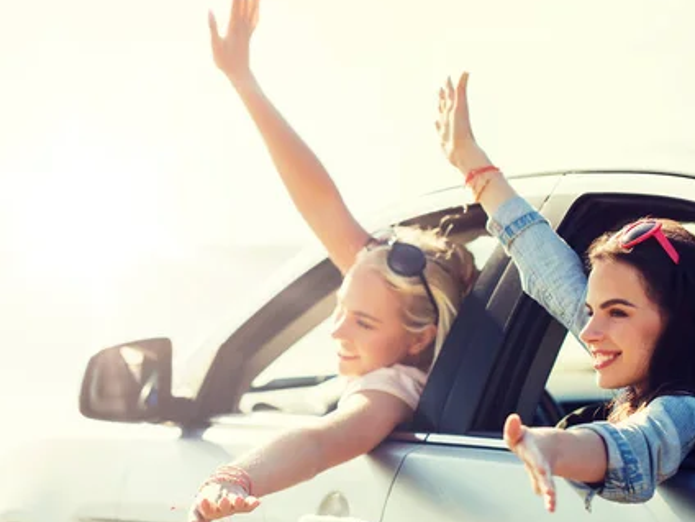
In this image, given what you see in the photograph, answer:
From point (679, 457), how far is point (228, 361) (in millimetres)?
1666

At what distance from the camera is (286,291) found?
3.95 m

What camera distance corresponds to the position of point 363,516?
3.23 meters

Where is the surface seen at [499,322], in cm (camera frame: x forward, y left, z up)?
(326, -29, -12)

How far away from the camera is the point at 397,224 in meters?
3.79

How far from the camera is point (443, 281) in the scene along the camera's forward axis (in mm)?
3533

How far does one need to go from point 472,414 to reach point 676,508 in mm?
696

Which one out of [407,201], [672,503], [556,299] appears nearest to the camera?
[672,503]

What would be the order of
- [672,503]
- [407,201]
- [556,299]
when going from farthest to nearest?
[407,201] > [556,299] > [672,503]

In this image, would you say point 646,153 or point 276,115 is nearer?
point 646,153

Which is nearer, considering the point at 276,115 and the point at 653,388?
the point at 653,388

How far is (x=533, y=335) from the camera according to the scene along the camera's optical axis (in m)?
3.26

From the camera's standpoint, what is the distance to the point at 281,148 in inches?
163

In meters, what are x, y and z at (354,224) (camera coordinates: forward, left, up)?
(3.87, -0.02, 0.08)

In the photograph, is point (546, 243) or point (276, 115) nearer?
point (546, 243)

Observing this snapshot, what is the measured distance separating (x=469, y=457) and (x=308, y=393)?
1155 millimetres

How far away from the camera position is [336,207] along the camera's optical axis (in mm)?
3940

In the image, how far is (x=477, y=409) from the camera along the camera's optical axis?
3.21 m

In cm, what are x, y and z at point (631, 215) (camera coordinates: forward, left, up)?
(322, -54, 9)

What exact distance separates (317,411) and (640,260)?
4.28 ft

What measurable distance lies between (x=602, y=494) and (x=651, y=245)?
19.7 inches

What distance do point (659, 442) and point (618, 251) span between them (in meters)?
0.43

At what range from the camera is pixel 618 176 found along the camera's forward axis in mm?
3155
